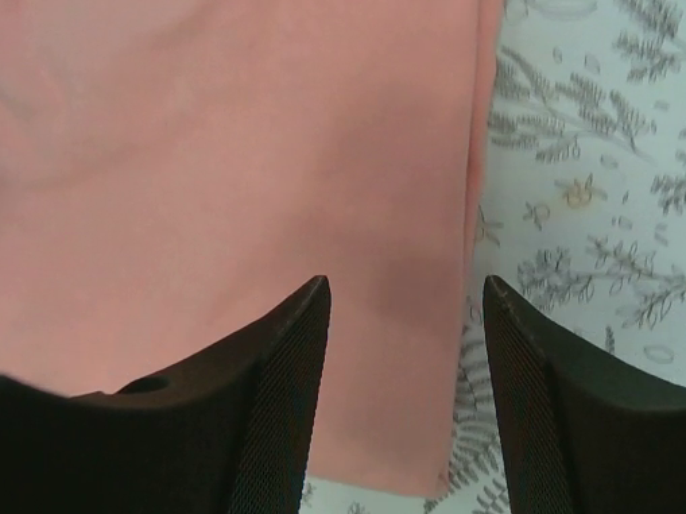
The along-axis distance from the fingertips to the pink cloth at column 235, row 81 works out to 92 millimeters.
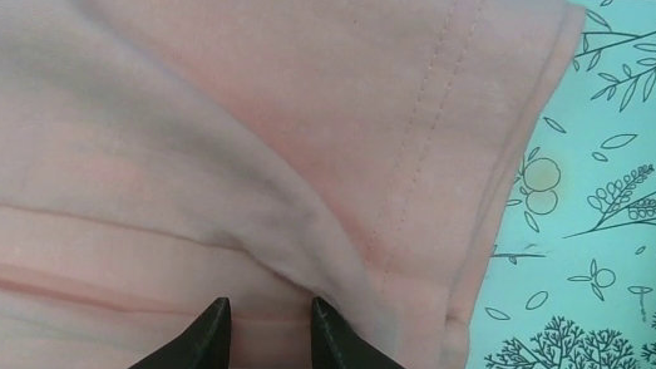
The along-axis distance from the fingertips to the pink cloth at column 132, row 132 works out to 35 millimeters.
